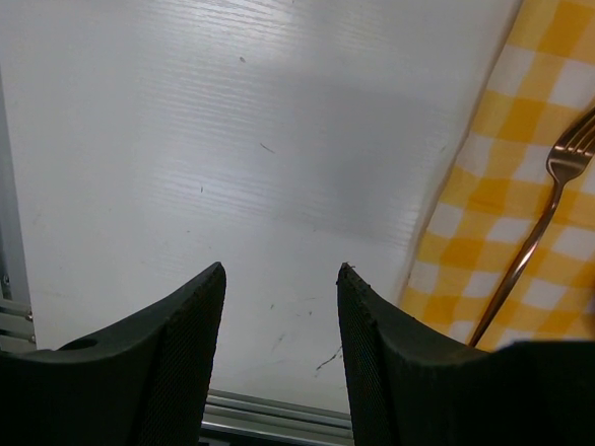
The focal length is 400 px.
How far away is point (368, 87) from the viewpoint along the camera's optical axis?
0.807ft

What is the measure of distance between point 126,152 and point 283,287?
153 mm

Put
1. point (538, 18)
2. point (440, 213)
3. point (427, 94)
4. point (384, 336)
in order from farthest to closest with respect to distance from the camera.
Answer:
1. point (440, 213)
2. point (427, 94)
3. point (538, 18)
4. point (384, 336)

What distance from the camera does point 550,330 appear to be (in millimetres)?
320

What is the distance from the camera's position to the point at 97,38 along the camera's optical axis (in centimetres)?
23.8

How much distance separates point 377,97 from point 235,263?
0.522 ft

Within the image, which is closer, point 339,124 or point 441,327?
point 339,124

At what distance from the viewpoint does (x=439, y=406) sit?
0.168 feet

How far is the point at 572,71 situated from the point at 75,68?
0.298 m

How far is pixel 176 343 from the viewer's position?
8.9cm

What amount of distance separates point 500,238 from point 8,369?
0.972 ft

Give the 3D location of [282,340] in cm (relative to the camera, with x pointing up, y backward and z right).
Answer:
(-10.2, -34.5, -1.3)

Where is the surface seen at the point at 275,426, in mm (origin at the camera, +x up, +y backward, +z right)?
(-207, -402, -22)

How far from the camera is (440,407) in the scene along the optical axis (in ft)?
0.167

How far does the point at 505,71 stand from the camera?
227 mm

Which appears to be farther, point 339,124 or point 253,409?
point 253,409

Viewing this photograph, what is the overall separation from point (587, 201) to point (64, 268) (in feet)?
1.288

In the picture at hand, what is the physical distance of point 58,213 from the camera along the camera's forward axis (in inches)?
11.62

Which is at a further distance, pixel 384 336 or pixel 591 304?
pixel 591 304

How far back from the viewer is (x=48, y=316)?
34.4cm

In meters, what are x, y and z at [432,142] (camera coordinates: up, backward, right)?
(0.053, -0.260, 0.088)

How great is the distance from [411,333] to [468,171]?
0.201 meters

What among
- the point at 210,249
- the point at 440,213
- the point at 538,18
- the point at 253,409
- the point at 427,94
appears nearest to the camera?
the point at 538,18
